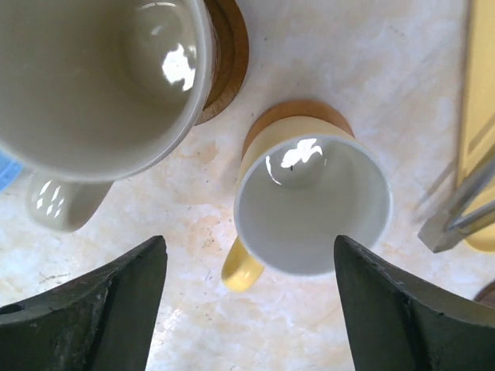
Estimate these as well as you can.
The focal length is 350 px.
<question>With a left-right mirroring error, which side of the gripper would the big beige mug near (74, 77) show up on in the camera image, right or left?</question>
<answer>right</answer>
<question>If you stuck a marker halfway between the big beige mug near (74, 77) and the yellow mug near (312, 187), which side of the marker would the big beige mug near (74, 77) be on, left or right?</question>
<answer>left</answer>
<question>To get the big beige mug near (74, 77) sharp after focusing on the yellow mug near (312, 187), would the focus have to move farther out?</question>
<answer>no</answer>
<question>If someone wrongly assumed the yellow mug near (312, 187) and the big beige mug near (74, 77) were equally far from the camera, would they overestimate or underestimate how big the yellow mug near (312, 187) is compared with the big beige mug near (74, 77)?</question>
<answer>underestimate</answer>
